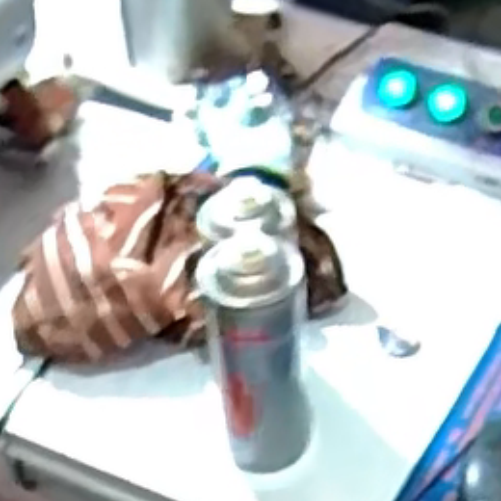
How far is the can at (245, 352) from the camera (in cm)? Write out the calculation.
Edges: (249, 232), (257, 473)
Actual size ~ 16.8 cm
Size in pixels = sqrt((257 - 249)**2 + (473 - 232)**2) = 241 px
Focal length ~ 1160 px
Depth = focal length * actual size / size in pixels = 1160 * 16.8 / 241 = 80.9 cm
